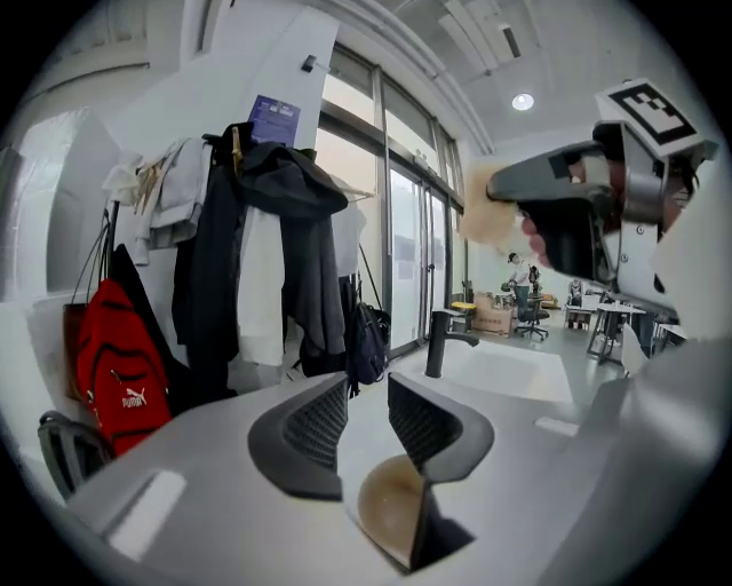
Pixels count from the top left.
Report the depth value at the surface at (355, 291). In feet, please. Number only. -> 3
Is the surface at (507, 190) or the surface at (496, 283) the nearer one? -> surface at (507, 190)
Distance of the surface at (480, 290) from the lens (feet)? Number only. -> 11
